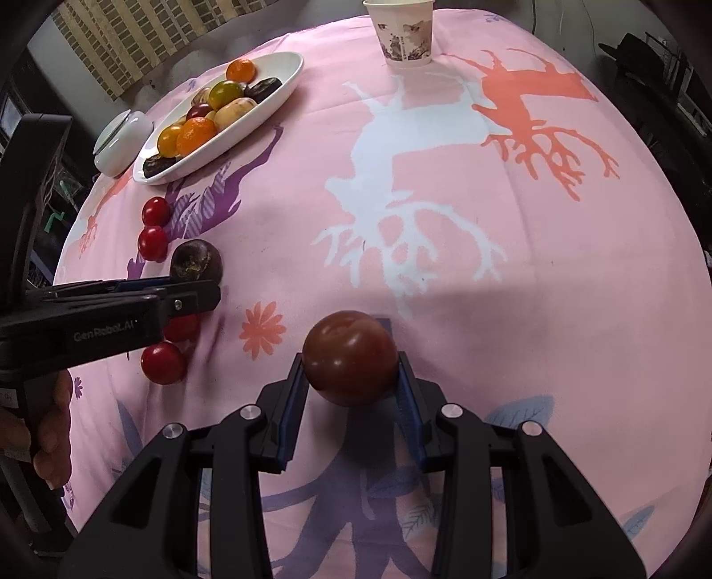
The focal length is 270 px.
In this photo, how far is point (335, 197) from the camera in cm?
17.1

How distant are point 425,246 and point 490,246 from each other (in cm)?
3.5

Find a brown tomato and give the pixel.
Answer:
[351,358]

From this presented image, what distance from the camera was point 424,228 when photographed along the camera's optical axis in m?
0.144

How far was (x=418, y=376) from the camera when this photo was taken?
122 mm

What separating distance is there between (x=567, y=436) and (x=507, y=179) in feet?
0.482

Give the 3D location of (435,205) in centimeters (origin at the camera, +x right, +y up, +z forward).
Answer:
(4.7, 4.9, 14.7)

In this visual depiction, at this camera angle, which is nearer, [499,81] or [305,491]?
[305,491]

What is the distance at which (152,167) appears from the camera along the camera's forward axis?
9.00 inches

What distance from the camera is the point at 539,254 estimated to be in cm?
12.0

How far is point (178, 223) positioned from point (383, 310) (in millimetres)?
203

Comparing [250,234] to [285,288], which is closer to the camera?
[285,288]

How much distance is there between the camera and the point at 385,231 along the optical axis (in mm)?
151

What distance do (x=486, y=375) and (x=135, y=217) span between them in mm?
375

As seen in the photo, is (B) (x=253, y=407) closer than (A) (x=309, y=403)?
Yes

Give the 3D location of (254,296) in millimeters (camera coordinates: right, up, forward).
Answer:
(-60, -3, 160)

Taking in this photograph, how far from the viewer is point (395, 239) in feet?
0.483

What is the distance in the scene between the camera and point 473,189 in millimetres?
142
